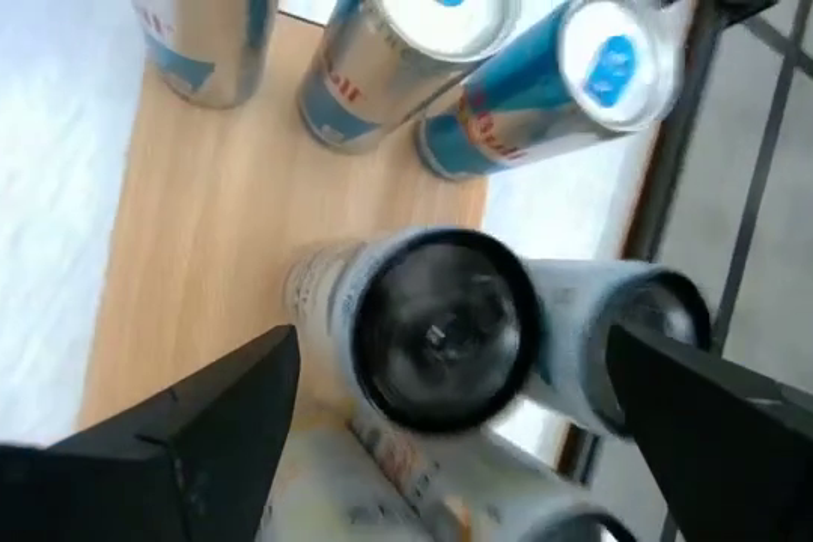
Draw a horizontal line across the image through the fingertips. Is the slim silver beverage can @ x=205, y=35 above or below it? above
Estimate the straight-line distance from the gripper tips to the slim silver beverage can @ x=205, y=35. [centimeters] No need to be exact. around 14 centimeters
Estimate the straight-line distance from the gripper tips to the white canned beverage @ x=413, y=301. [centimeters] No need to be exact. around 2 centimeters
